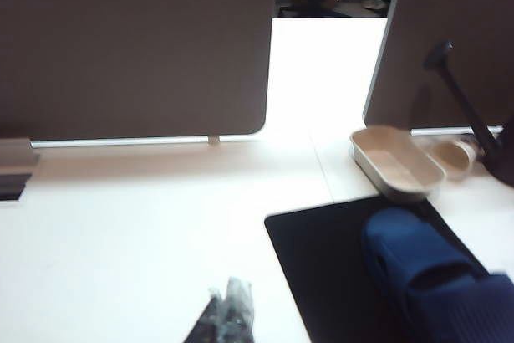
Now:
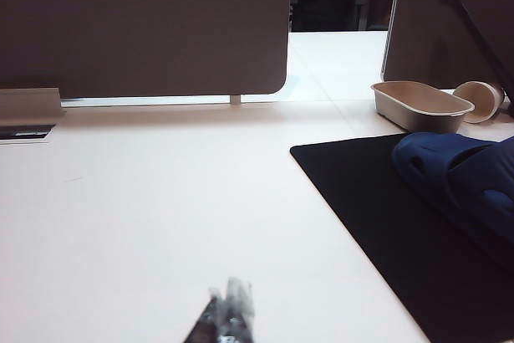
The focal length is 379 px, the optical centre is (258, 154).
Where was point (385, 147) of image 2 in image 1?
[357, 219]
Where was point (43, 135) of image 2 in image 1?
[17, 196]
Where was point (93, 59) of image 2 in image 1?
[64, 107]
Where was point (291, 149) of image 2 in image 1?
[265, 220]
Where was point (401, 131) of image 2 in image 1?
[376, 192]
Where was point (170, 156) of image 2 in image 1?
[146, 229]
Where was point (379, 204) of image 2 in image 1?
[343, 305]
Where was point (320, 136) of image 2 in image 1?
[296, 198]
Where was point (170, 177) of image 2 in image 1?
[146, 263]
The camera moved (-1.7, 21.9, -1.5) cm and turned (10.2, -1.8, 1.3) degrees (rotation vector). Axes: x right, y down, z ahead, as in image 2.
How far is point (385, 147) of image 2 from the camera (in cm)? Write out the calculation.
Match in image 1: (357, 219)
Lens distortion: small
Corrected for the turn = (357, 219) rotated by (-10.2, 1.8, -1.3) degrees = (377, 290)
Shift in y = 290 − 147 = 143 px
Pixels from centre = 290 − 154 = 136 px
Depth = (focal length × move down − pixels from centre × move ahead) ÷ shift = (379 × 21.9 − 136 × (-1.5)) ÷ 143 = (8300.1 − (-204)) ÷ 143 = 8504.1 ÷ 143 = 59.5 cm
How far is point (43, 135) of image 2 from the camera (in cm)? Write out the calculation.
Match in image 1: (17, 196)
Lens distortion: small
Corrected for the turn = (17, 196) rotated by (-10.2, 1.8, -1.3) degrees = (27, 270)
Shift in y = 270 − 135 = 135 px
Pixels from centre = 270 − 154 = 116 px
Depth = (focal length × move down − pixels from centre × move ahead) ÷ shift = (379 × 21.9 − 116 × (-1.5)) ÷ 135 = (8300.1 − (-174)) ÷ 135 = 8474.1 ÷ 135 = 62.8 cm
